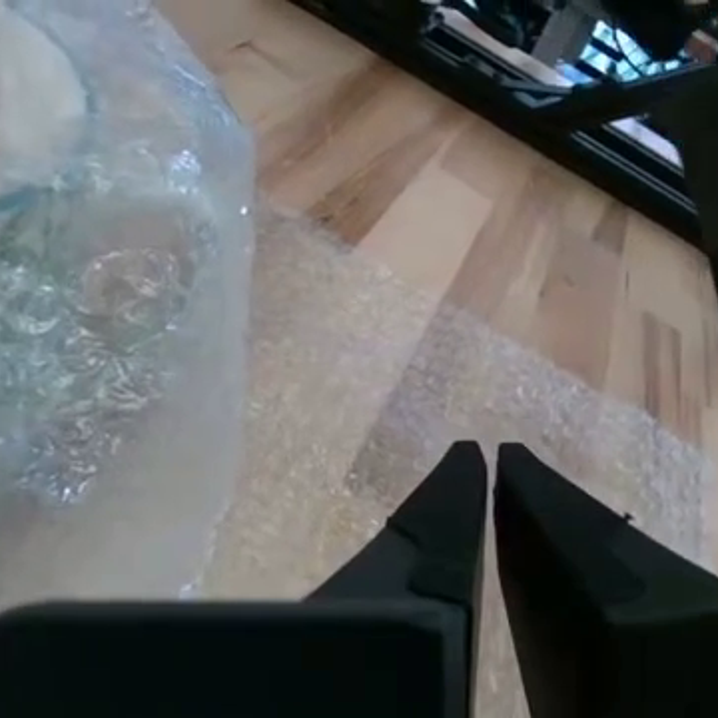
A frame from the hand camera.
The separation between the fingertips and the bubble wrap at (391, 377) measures 15 centimeters.
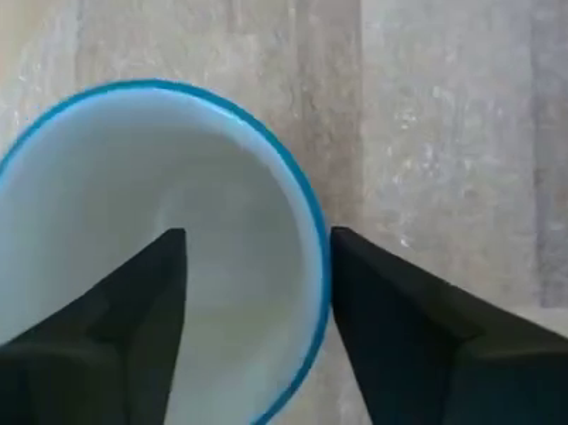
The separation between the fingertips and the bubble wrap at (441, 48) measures 14 centimeters.
